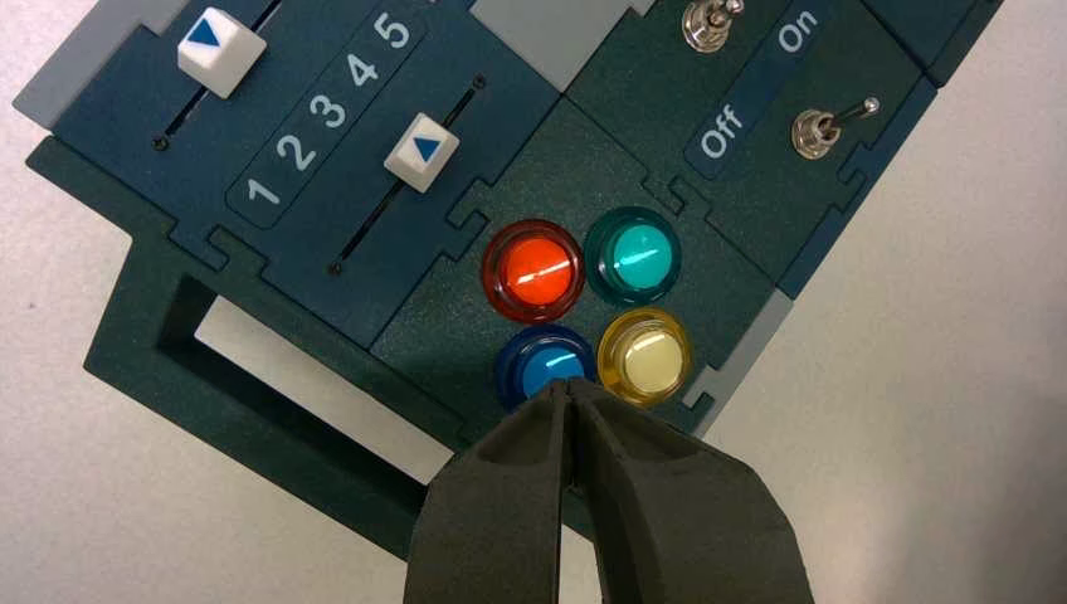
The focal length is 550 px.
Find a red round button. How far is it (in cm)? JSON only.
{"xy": [531, 263], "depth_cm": 17.0}
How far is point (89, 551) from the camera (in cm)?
23.1
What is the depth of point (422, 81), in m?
0.166
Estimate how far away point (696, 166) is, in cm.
18.9
